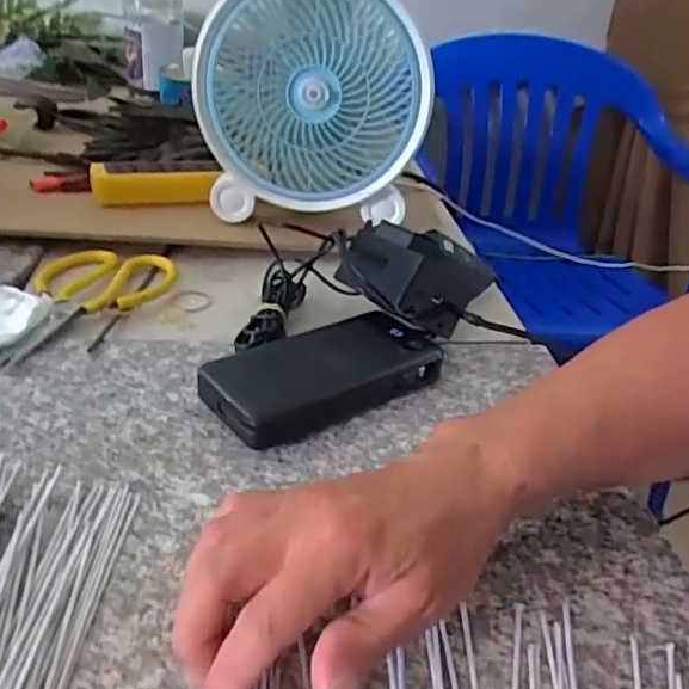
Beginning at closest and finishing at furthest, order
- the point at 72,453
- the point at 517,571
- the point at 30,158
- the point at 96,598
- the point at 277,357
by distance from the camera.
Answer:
the point at 96,598 → the point at 517,571 → the point at 72,453 → the point at 277,357 → the point at 30,158

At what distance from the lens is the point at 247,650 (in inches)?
9.88

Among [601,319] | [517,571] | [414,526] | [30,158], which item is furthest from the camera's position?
[601,319]

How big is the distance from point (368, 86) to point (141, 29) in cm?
58.7

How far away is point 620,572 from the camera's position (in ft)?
1.13

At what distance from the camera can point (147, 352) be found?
0.48 meters

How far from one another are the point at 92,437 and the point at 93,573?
105mm

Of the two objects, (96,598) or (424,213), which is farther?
(424,213)

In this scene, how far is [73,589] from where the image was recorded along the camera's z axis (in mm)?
309

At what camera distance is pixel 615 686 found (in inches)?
11.52

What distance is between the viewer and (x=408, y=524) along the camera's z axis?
0.27 meters

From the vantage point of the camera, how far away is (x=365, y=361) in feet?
1.45

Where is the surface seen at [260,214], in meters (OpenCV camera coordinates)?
(-0.081, -0.127, 0.670)

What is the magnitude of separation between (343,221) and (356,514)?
0.43m

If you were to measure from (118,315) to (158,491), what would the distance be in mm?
200

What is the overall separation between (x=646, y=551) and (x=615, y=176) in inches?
50.28

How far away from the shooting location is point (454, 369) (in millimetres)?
496

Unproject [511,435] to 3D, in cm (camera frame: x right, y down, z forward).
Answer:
(7.7, 4.2, 31.8)

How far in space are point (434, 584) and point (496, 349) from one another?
279 mm

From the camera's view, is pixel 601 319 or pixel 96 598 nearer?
pixel 96 598

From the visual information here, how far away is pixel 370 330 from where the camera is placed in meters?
0.48

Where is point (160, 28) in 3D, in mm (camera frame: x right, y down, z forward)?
(-270, -465, 1010)

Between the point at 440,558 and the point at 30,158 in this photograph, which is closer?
the point at 440,558
